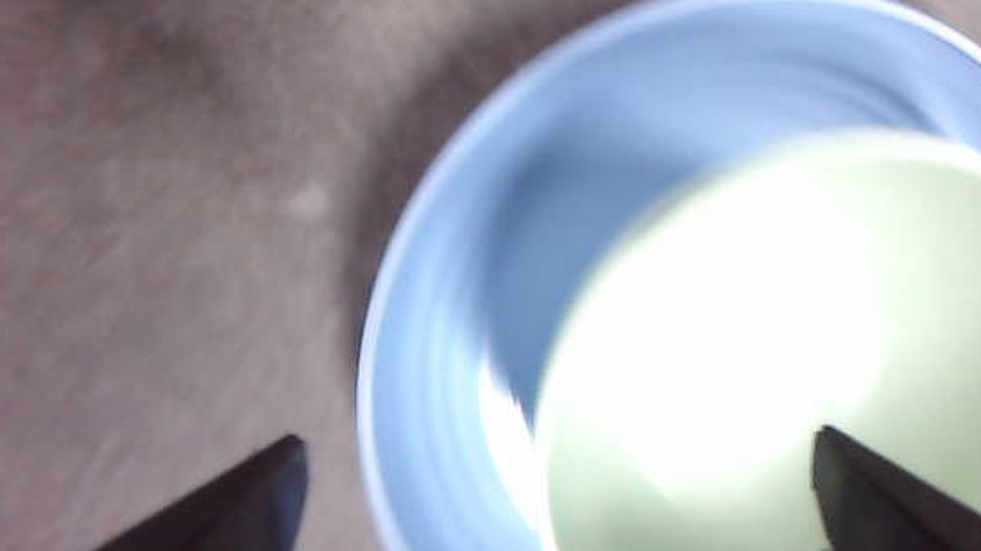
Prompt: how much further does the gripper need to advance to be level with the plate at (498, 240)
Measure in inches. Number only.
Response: 4

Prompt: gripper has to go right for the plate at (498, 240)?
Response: no

